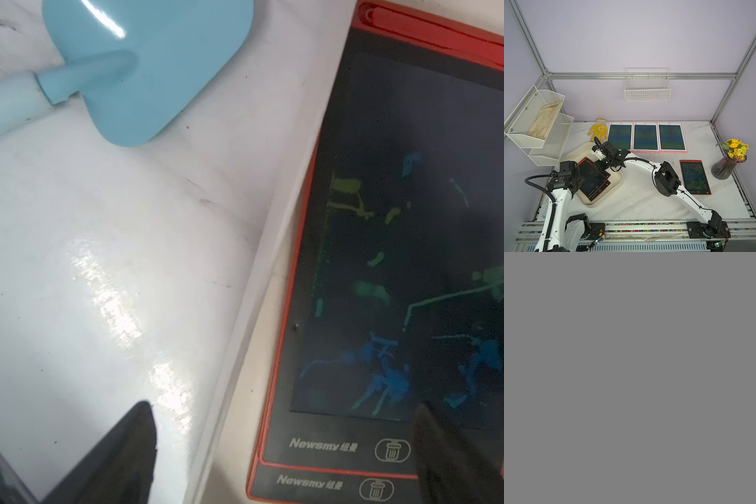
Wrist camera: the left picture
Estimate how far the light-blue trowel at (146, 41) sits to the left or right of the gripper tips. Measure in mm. left by 65 millimetres
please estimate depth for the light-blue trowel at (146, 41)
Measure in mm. 157 millimetres
